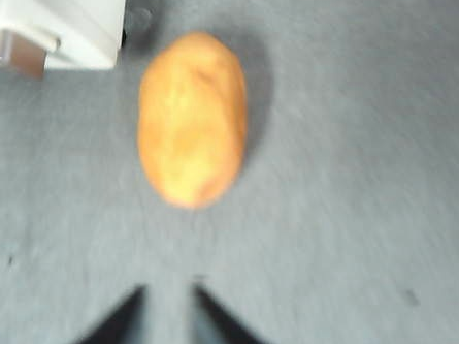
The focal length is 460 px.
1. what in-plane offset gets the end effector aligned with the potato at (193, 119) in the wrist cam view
Correction is 1.1 cm to the right and 2.7 cm up.
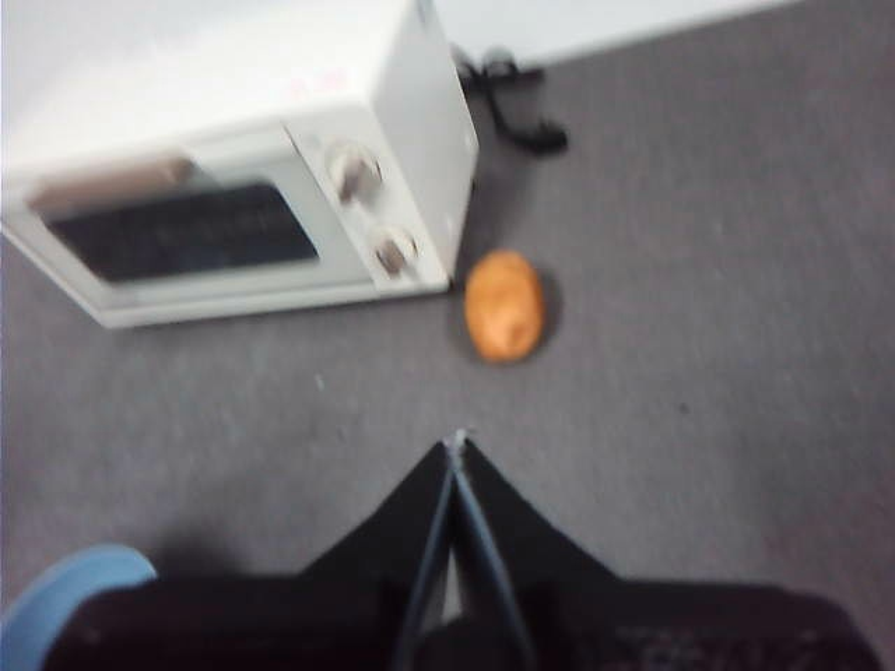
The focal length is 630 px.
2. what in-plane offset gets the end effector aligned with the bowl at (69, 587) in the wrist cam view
Correction is 25.4 cm to the left and 23.2 cm down.
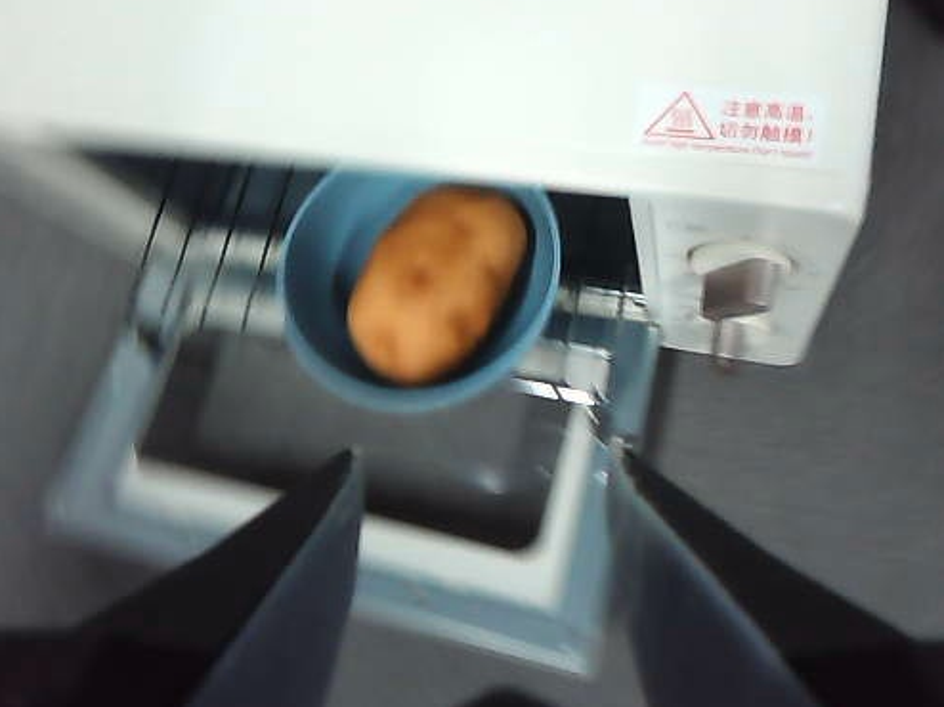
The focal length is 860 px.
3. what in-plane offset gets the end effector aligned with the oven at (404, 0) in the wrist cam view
Correction is 3.2 cm to the left and 6.2 cm up.
